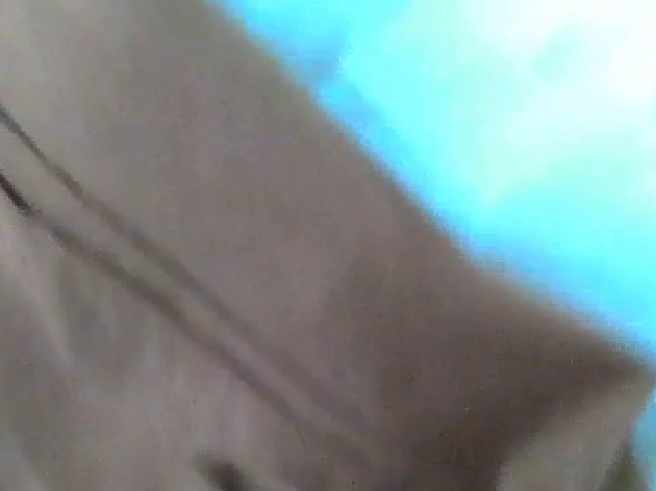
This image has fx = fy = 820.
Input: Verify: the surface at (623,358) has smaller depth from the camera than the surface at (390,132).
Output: yes
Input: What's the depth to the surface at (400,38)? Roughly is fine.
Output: about 18 centimeters
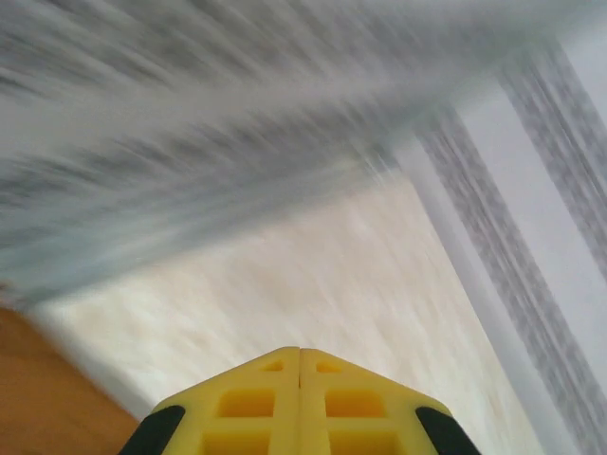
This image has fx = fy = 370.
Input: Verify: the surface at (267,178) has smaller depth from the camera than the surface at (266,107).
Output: no
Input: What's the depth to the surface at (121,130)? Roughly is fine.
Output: about 23 centimeters
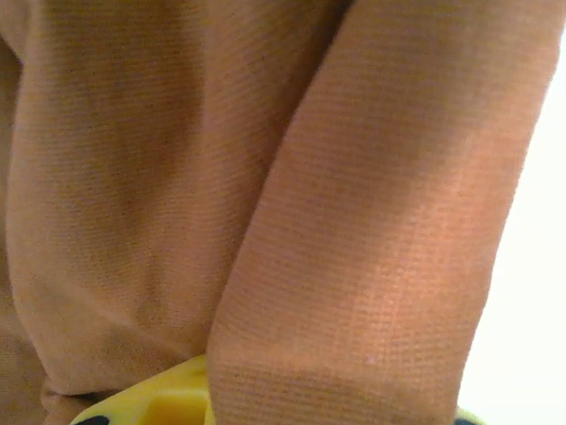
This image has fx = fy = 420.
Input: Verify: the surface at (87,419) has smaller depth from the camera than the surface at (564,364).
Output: yes
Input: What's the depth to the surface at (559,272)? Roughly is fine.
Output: about 12 centimeters
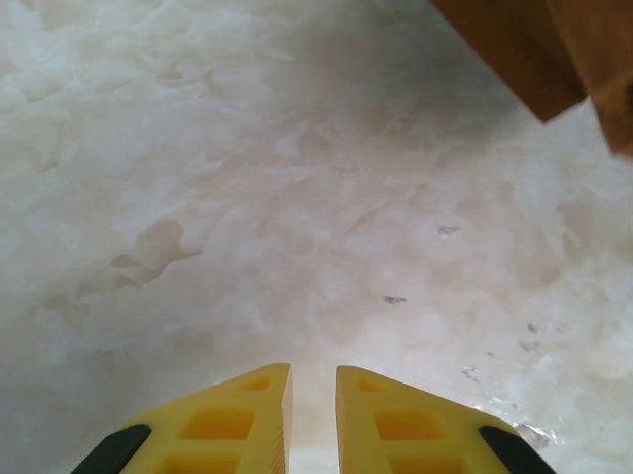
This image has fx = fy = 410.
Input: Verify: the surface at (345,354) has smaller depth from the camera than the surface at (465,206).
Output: yes
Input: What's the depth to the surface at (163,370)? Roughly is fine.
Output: about 20 centimeters
